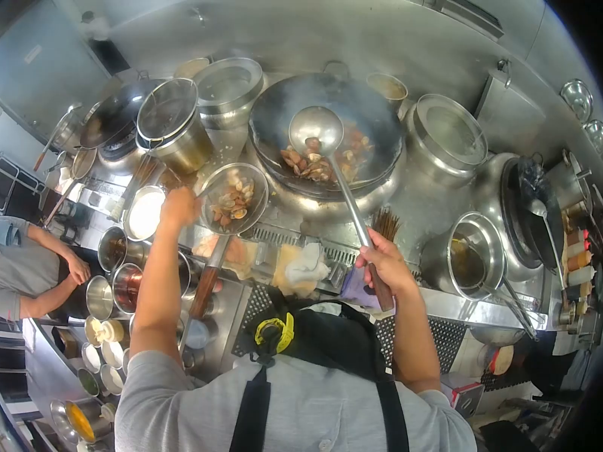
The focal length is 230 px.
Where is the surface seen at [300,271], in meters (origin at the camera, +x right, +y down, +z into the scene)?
(-0.001, 0.110, 0.553)

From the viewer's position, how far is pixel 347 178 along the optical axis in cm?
57.9

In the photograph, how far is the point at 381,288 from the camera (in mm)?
414

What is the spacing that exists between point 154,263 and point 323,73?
0.716m

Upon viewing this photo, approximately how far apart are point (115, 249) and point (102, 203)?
29.1 centimetres

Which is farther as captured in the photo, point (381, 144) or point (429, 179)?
point (429, 179)

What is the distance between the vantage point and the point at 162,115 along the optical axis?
608 millimetres

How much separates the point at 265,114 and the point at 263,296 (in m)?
1.071

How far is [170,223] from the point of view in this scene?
0.378m

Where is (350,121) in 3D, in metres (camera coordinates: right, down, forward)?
(0.165, -0.333, 0.676)

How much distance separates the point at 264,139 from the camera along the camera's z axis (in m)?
0.613

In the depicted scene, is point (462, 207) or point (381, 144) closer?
point (381, 144)

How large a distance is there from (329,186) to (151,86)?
38.05 inches

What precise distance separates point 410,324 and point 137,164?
1.089 m

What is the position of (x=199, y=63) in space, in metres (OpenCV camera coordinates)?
(-0.476, -0.818, 0.850)

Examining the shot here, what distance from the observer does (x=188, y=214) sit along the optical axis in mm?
413

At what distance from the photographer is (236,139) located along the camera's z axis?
2.670 feet

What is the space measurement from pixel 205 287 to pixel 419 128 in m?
0.844

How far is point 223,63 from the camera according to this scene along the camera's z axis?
78.6 cm

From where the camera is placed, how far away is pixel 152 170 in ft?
2.536
